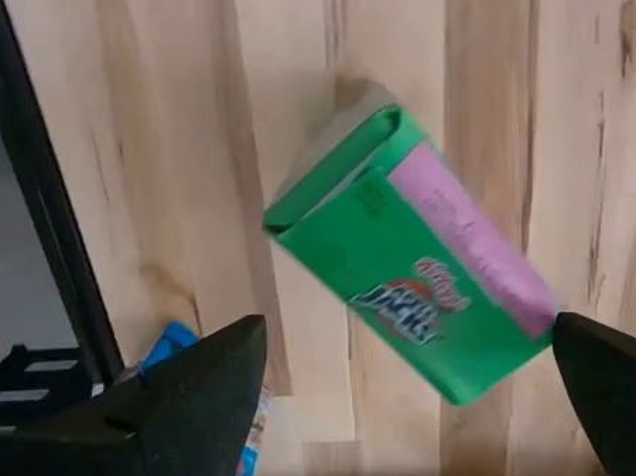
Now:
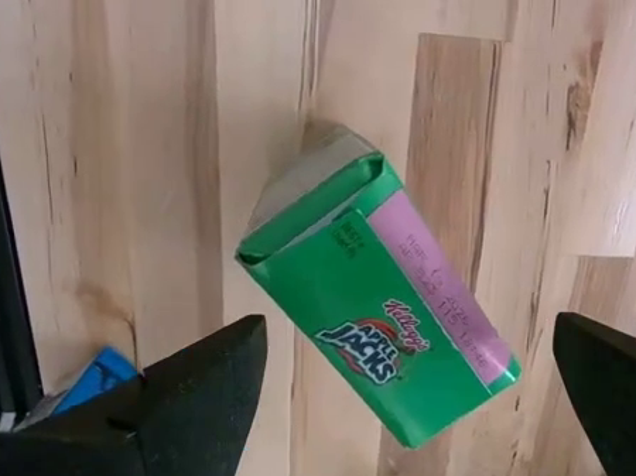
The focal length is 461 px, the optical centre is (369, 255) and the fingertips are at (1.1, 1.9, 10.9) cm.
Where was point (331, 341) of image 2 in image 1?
[366, 304]
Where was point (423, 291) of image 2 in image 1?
[456, 247]
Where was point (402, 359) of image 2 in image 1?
[440, 319]
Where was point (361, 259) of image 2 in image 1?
[385, 219]
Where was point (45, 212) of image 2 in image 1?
[101, 196]
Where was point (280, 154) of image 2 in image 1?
[313, 118]
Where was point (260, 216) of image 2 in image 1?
[286, 184]
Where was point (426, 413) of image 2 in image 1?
[472, 371]
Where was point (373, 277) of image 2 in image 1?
[401, 237]
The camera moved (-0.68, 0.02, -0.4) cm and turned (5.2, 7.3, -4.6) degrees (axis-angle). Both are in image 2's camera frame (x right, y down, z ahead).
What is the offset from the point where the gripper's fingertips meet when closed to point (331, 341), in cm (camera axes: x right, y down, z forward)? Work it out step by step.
In image 1: (366, 304)
Lens distortion: small
Corrected for the turn = (366, 304) rotated by (-5.2, -7.3, 4.6) degrees = (301, 345)
Disparity in x = 301 − 331 = -30 px
Pixels from centre = 301 − 369 = -68 px
Depth = (focal length × move right − pixels from centre × move ahead) / disparity = (461 × (-0.68) − (-68) × (-0.4)) / (-30) = (-313.48 − 27.2) / (-30) = -340.68 / (-30) = 11.4 cm
Right of the camera = (x − centre x) × depth / focal length = (331 − 369) × 11.4 / 461 = -0.9 cm
Down from the camera = (y − centre y) × depth / focal length = (341 − 255) × 11.4 / 461 = 2.1 cm
Offset = (right, down, depth) − fingertips = (-0.9, 2.1, 11.4) − (1.1, 1.9, 10.9) = (-2.0, 0.2, 0.5) cm
Between the fingers? yes
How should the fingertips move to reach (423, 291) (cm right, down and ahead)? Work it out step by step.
In image 1: (456, 247)
Lens distortion: small
Corrected for the turn = (456, 247) rotated by (-5.2, -7.3, 4.6) degrees = (395, 293)
Disparity in x = 395 − 423 = -28 px
Pixels from centre = 395 − 369 = 26 px
Depth = (focal length × move right − pixels from centre × move ahead) / disparity = (461 × (-0.68) − 26 × (-0.4)) / (-28) = (-313.48 − (-10.4)) / (-28) = -303.08 / (-28) = 10.8 cm
Right of the camera = (x − centre x) × depth / focal length = (423 − 369) × 10.8 / 461 = 1.3 cm
Down from the camera = (y − centre y) × depth / focal length = (291 − 255) × 10.8 / 461 = 0.8 cm
Offset = (right, down, depth) − fingertips = (1.3, 0.8, 10.8) − (1.1, 1.9, 10.9) = (0.2, -1.1, -0.1) cm
Between the fingers? yes
